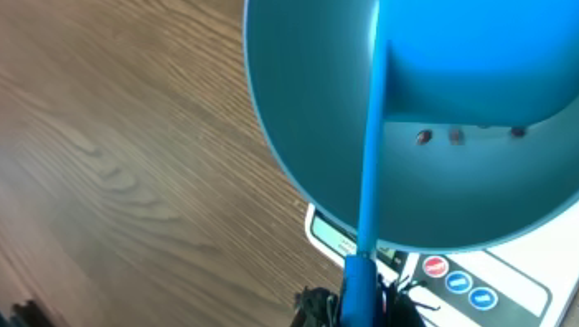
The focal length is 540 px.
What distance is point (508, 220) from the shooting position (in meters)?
0.175

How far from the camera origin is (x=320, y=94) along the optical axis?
251 mm

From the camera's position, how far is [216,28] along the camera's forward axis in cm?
40.3

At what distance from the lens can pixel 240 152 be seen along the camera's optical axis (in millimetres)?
395

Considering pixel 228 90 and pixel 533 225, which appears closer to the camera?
pixel 533 225

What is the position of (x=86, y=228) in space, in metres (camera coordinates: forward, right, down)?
(0.547, -0.188, 0.060)

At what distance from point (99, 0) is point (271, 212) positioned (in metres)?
0.276

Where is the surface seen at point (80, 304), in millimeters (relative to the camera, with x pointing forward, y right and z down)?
(564, -198, 134)

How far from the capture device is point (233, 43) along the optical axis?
39.2 cm

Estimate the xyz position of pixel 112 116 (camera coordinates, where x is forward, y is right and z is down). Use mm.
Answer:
(505, -154, -43)

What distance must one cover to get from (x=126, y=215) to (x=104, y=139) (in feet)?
0.240

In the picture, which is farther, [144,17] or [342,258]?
[144,17]

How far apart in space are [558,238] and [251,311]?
9.27 inches

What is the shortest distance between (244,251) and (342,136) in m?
0.176

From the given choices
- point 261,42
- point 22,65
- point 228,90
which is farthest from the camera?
point 22,65

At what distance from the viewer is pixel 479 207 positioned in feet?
0.677

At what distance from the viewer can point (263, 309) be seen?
38.9cm

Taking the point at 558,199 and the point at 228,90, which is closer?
the point at 558,199

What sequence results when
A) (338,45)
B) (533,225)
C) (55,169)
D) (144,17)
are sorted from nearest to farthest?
1. (533,225)
2. (338,45)
3. (144,17)
4. (55,169)

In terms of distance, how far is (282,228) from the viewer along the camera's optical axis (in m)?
0.371

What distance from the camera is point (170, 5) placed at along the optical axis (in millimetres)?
439

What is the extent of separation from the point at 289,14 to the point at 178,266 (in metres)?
0.270

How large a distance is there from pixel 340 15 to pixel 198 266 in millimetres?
252
